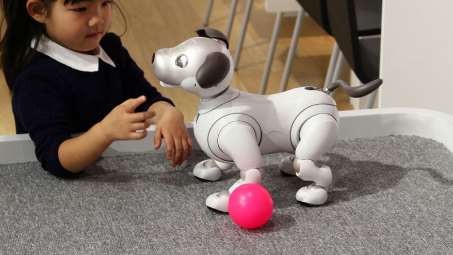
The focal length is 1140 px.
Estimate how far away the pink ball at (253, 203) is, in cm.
177.9
